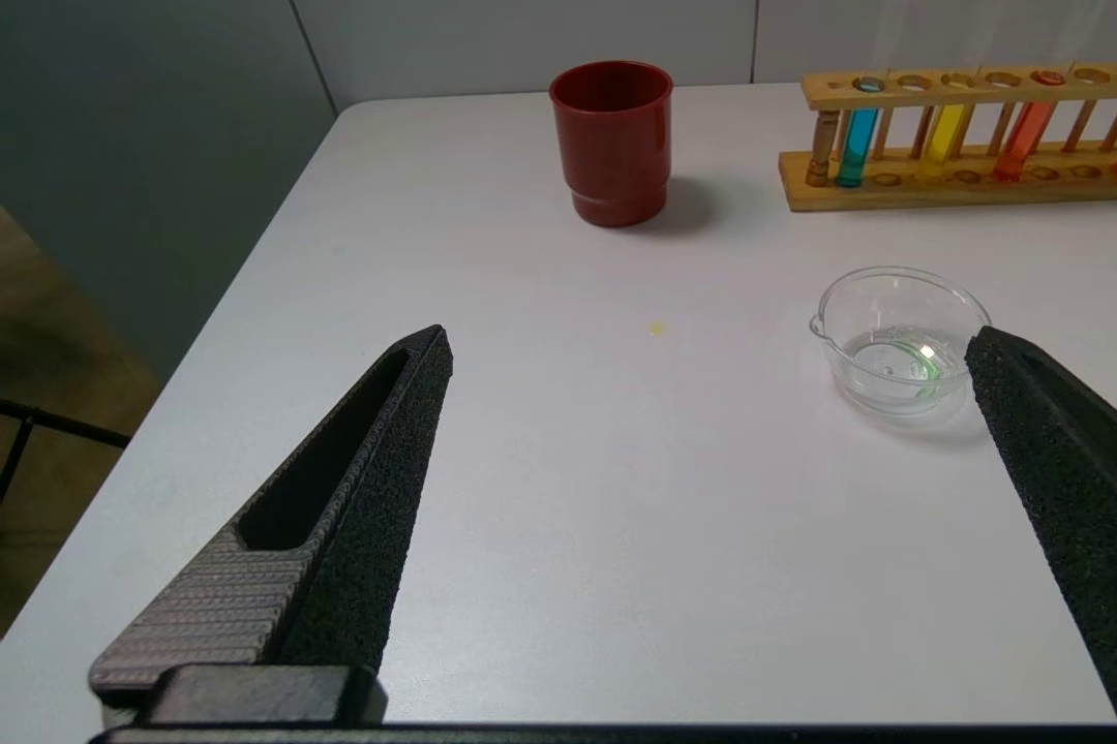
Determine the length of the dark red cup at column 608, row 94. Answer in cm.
11.4 cm

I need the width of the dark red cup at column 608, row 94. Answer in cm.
7.2 cm

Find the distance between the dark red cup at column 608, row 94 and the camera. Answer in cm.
47.6 cm

